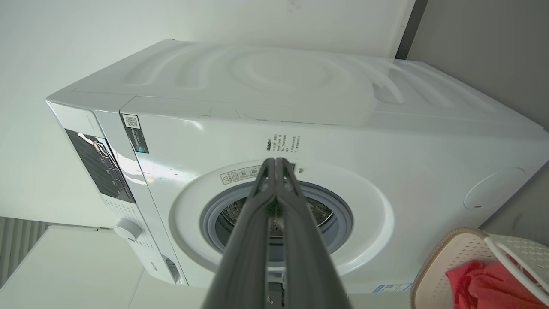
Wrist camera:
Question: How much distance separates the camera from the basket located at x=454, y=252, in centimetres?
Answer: 42.9 cm.

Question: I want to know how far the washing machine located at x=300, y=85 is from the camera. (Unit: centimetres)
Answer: 41.6 cm.

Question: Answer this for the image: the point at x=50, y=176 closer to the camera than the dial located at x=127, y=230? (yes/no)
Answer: No.

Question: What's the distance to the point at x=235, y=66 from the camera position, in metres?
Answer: 0.487 m.

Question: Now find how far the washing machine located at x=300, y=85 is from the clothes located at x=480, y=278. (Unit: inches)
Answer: 20.7 in.

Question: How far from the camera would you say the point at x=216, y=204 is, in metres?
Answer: 0.426 m.

